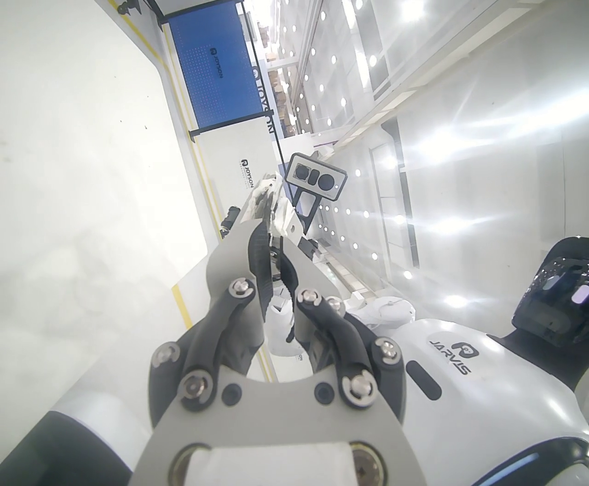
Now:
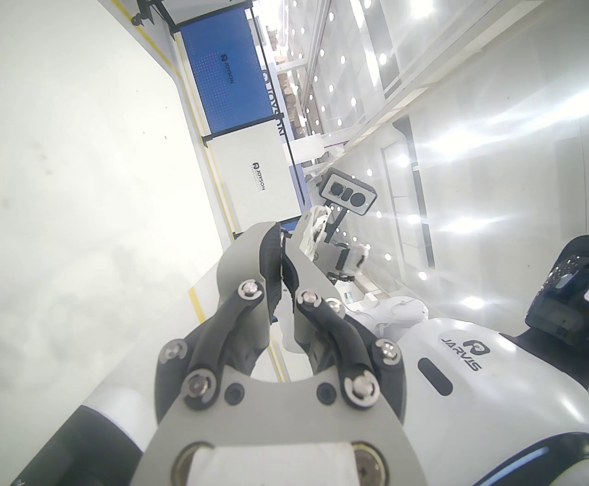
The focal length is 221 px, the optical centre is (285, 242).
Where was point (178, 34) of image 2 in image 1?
[166, 25]
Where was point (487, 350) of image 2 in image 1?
[475, 352]
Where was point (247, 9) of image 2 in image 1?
[238, 3]
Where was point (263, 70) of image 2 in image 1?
[253, 66]
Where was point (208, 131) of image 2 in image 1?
[195, 126]
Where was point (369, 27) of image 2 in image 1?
[360, 28]
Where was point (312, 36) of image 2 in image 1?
[304, 34]
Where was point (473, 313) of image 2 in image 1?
[455, 312]
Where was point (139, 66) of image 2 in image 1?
[120, 52]
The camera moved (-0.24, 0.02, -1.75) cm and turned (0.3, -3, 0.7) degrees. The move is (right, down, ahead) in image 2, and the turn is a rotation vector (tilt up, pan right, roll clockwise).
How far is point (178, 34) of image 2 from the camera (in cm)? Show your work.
In image 1: (166, 25)
Lens distortion: too large to triangulate
Depth by eye: about 274.8 cm
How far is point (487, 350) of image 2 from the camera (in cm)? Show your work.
In image 1: (475, 352)
Lens distortion: too large to triangulate
Depth by eye: about 30.6 cm
